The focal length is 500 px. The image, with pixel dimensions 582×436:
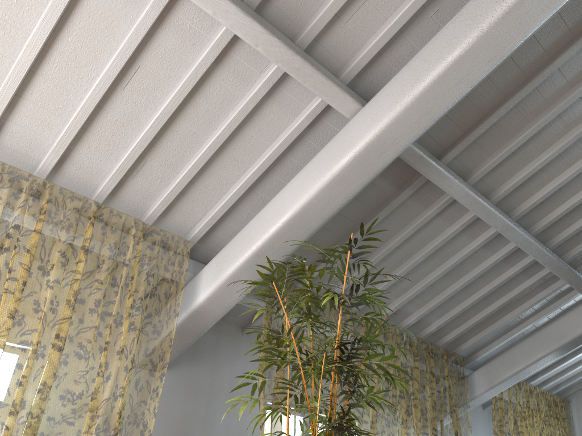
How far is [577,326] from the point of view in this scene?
19.7 feet

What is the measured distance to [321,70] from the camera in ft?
10.8

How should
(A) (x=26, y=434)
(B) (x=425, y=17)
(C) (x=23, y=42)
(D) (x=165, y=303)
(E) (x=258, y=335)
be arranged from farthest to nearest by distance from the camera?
(A) (x=26, y=434)
(D) (x=165, y=303)
(E) (x=258, y=335)
(B) (x=425, y=17)
(C) (x=23, y=42)

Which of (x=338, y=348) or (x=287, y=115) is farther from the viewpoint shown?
(x=287, y=115)

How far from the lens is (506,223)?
4.71 meters

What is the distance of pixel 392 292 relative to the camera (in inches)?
218

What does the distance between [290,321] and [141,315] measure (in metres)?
2.73

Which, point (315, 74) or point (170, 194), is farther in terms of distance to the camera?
point (170, 194)

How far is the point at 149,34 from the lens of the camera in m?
3.09

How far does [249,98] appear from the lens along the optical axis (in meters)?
3.47

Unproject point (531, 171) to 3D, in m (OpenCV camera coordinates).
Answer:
(2.18, -0.43, 4.58)

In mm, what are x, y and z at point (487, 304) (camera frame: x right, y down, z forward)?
(2398, 1059, 6156)

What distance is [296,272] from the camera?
10.5 ft

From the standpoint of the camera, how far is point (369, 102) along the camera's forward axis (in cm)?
341

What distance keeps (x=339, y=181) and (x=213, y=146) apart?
0.96 metres

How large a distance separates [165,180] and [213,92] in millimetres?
832

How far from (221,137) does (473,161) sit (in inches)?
88.7

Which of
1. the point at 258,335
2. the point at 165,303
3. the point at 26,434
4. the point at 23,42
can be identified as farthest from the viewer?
the point at 26,434

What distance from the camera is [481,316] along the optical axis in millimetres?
6218

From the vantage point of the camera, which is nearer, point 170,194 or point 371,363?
point 170,194

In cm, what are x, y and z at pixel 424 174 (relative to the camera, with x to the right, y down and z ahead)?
(107, -35, 404)

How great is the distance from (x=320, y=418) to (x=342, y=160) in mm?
1630

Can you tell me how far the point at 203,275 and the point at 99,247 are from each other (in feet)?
21.4
